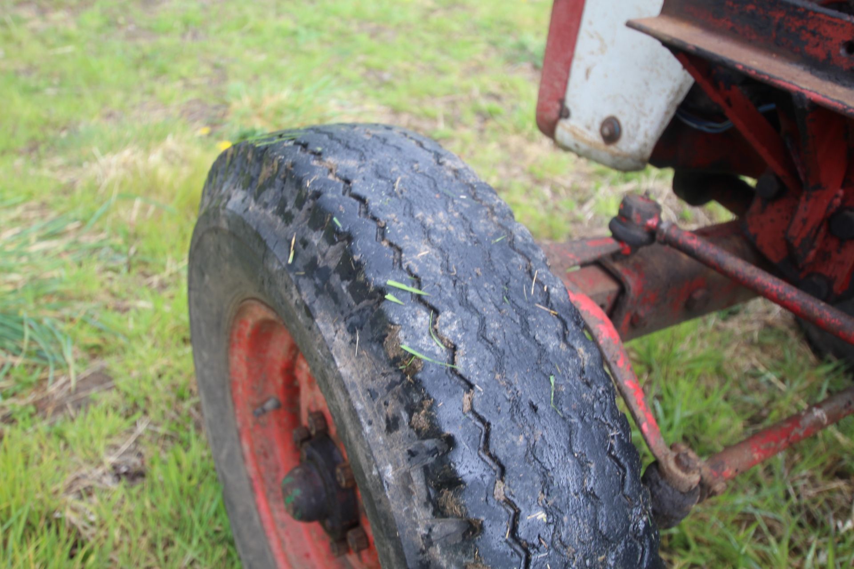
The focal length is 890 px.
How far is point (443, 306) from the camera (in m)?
0.727
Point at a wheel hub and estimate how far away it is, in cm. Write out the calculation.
Position in the image: (321, 483)
Edges: (309, 414), (333, 539)
Size in pixels = √((333 − 309)² + (539 − 414)²) = 127 px
Actual size ≈ 13.0 cm
Distance from the camera = focal length × actual size ÷ size in pixels = 890 × 13.0 ÷ 127 = 91.1 cm
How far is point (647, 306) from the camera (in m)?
0.972
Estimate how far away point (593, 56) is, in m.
1.007
